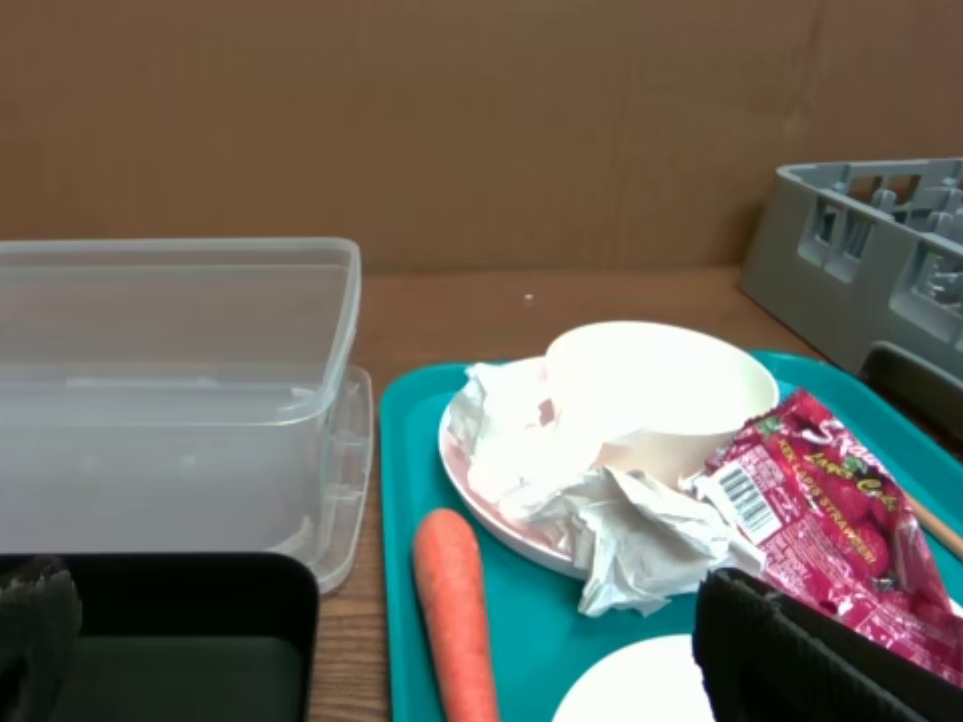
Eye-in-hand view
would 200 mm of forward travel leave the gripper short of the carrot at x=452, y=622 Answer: No
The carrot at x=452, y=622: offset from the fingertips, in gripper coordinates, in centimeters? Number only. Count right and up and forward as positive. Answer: [+2.6, -13.4, +11.6]
